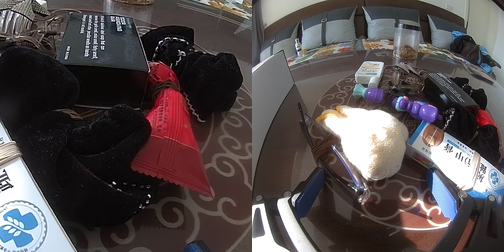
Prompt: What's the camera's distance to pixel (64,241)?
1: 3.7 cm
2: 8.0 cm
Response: 2

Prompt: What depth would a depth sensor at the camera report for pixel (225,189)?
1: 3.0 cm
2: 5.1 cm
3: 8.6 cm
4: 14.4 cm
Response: 4

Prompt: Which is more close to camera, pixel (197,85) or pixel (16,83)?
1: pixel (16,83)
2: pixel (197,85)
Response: 1

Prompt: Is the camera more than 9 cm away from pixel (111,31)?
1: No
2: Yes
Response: 2

